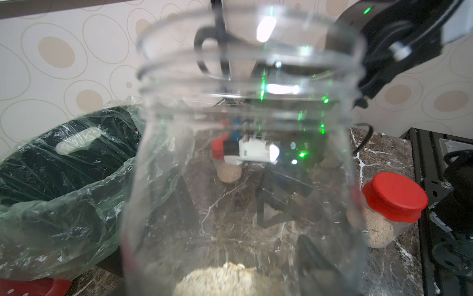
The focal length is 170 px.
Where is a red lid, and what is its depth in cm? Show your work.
Pixel: (395, 195)
Edge pixels: (383, 215), (407, 177)
Apparent size = sqrt((407 - 383)^2 + (215 - 177)^2) = 45 px
Physical size: about 7.1 cm
Distance = focal length * physical size / apparent size = 170 * 7.1 / 45 = 26.8 cm
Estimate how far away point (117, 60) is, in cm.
47.4
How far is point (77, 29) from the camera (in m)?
0.392
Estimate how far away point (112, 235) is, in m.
0.185
